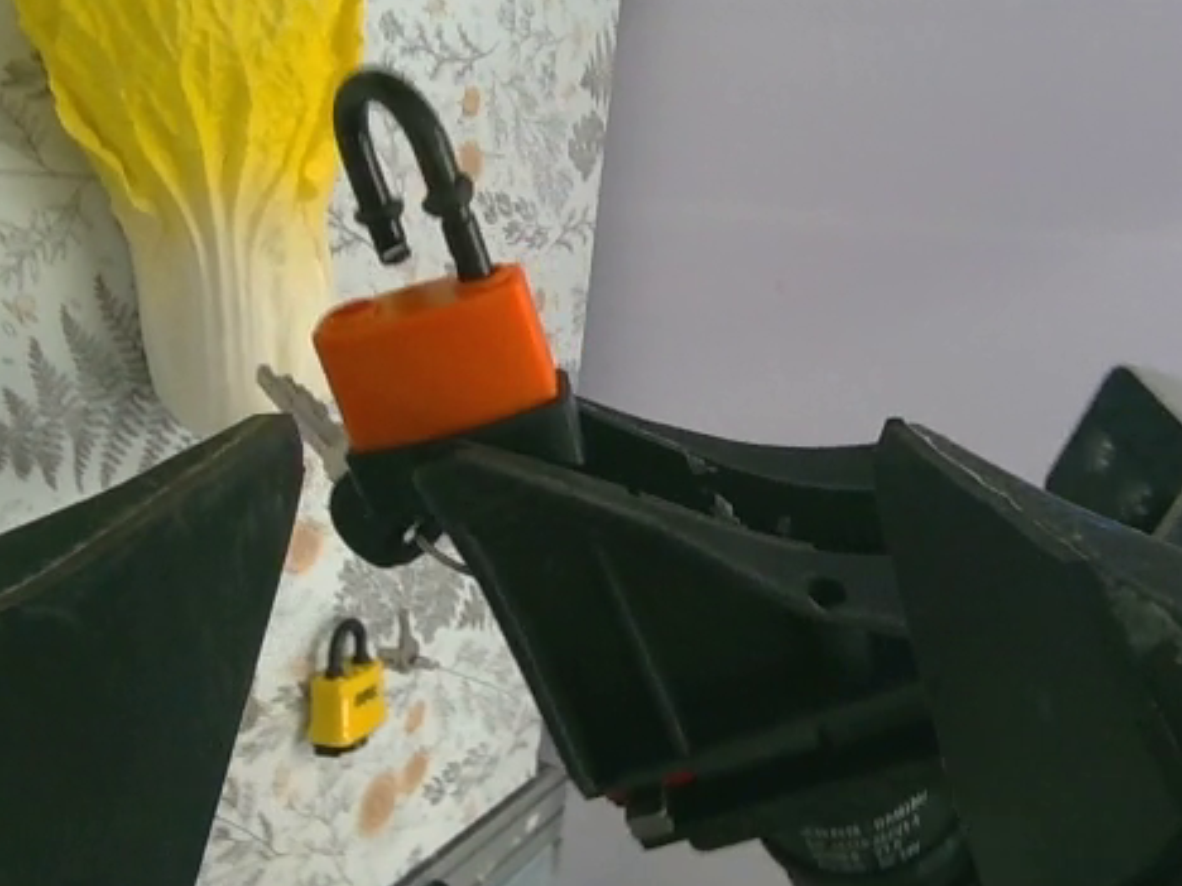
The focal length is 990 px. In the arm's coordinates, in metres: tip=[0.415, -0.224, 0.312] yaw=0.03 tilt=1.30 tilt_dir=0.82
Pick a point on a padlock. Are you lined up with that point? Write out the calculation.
Padlock: pixel (435, 357)
Going straight down, the gripper lands: left of the image
Offset right in the image ≈ 0.021 m
Offset up in the image ≈ 0.008 m
Image right, in the arm's axes = (cos(yaw), sin(yaw)) = (cos(0.03), sin(0.03)) = (1.000, 0.030)
Image up, in the arm's axes = (-sin(yaw), cos(yaw)) = (-0.030, 1.000)
Move = offset right * image right + offset up * image up = 0.021 * (1.000, 0.030) + 0.008 * (-0.030, 1.000) = (0.021, 0.009) m
Target = tip + move = (0.415, -0.224) + (0.021, 0.009) = (0.436, -0.215) m
Distance to move = sqrt(0.021^2 + 0.009^2) = 0.023 m
Lined up (within 0.02 m)? 0.023 >= 0.02, so no
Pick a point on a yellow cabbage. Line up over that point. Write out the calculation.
Yellow cabbage: pixel (200, 137)
Going straight down, the gripper lands: left of the image
Offset right in the image ≈ 0.135 m
Offset up in the image ≈ 0.058 m
Image right, in the arm's axes = (cos(yaw), sin(yaw)) = (cos(0.03), sin(0.03)) = (1.000, 0.030)
Image up, in the arm's axes = (-sin(yaw), cos(yaw)) = (-0.030, 1.000)
Move = offset right * image right + offset up * image up = 0.135 * (1.000, 0.030) + 0.058 * (-0.030, 1.000) = (0.133, 0.062) m
Target = tip + move = (0.415, -0.224) + (0.133, 0.062) = (0.548, -0.162) m
Distance to move = sqrt(0.133^2 + 0.062^2) = 0.147 m
Already lined up (within 0.02 m)? 0.147 >= 0.02, so no
